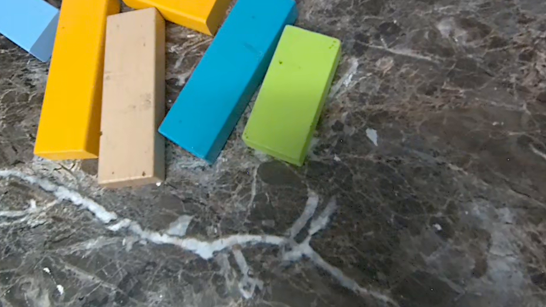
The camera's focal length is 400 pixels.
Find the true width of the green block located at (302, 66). Roughly 3.1 cm.
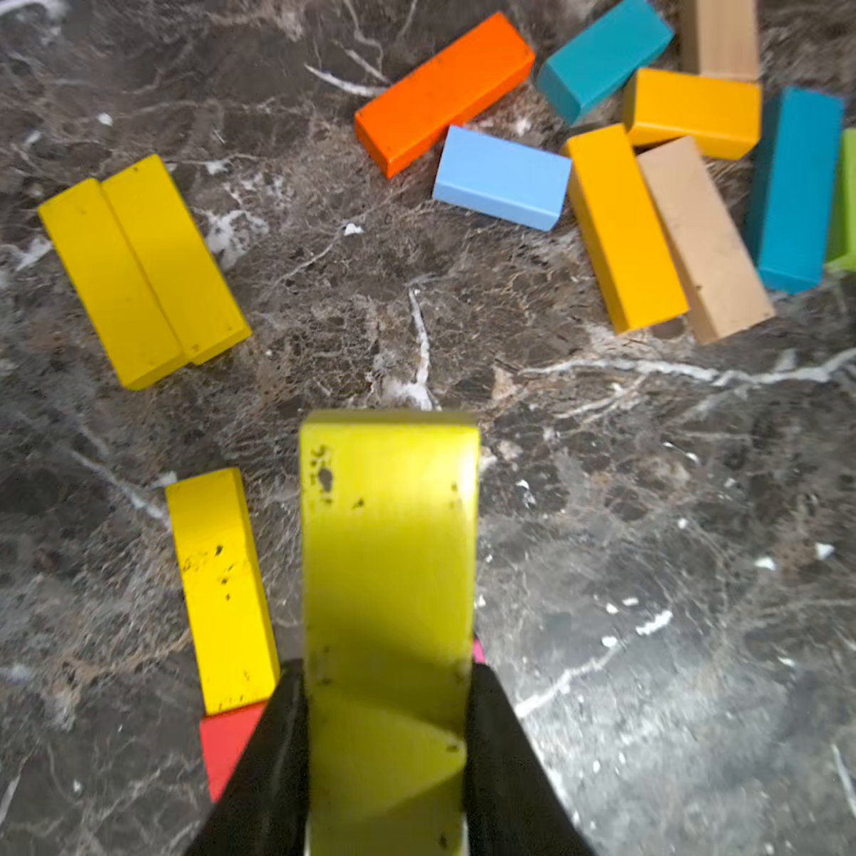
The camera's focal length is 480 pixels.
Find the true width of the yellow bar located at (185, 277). Roughly 3.0 cm.
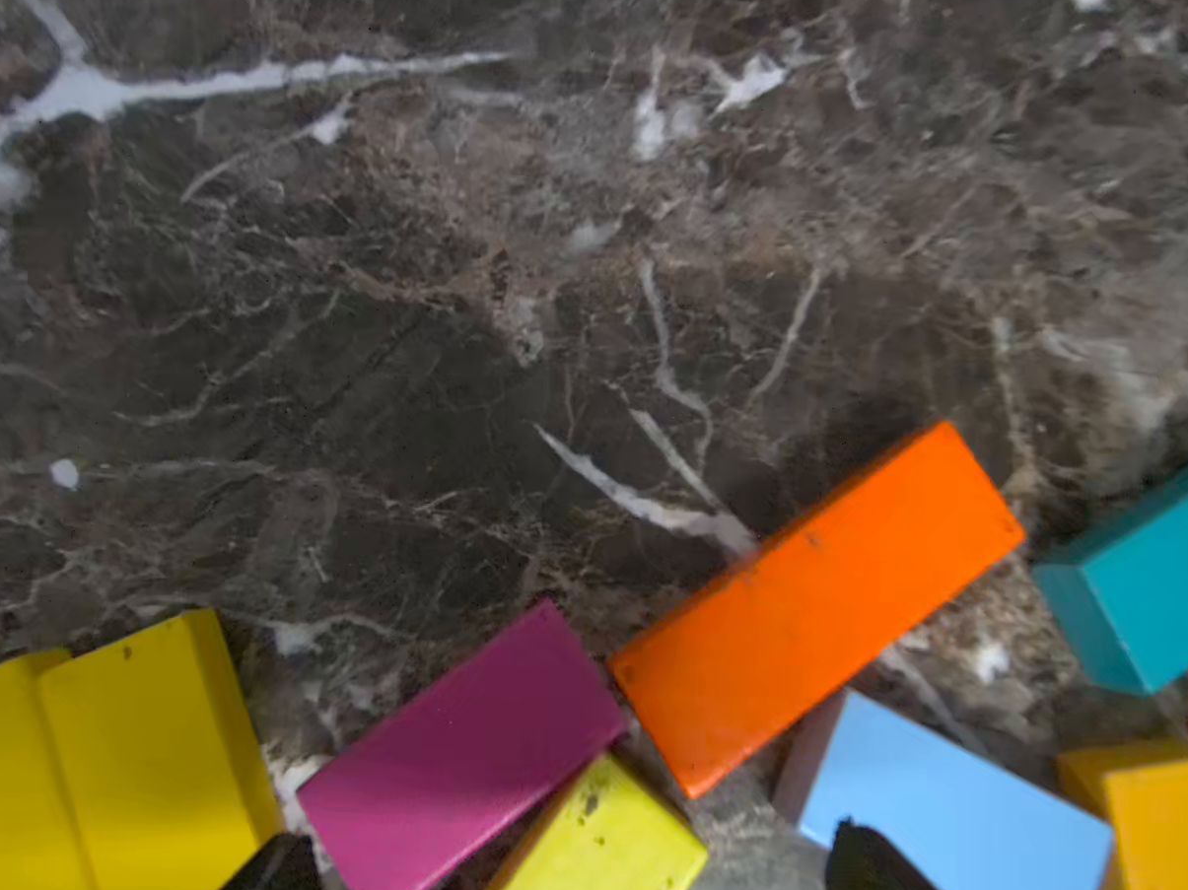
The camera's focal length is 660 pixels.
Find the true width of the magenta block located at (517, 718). Roughly 2.9 cm.
